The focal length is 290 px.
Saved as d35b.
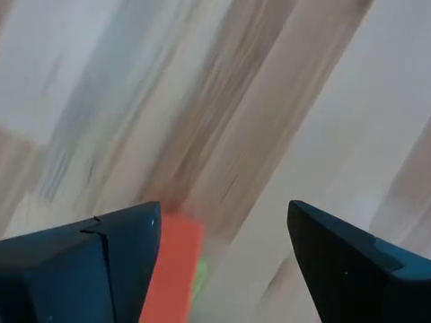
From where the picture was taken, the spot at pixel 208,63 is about 17 cm away.
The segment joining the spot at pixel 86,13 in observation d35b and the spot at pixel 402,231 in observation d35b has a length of 27 cm.
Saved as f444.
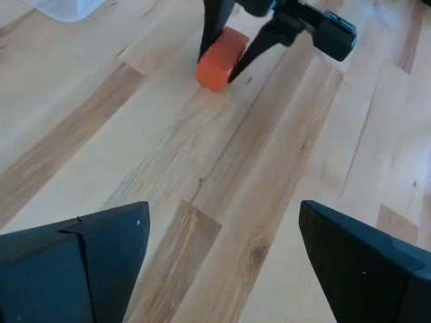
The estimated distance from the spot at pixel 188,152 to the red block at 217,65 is 9 cm.
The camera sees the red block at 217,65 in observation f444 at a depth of 28 cm.
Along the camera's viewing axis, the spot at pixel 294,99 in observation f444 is 33 cm out.
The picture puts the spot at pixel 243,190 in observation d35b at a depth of 20 cm.
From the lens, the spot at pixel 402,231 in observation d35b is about 24 cm away.
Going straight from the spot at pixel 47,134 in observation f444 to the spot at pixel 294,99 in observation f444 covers 25 cm.
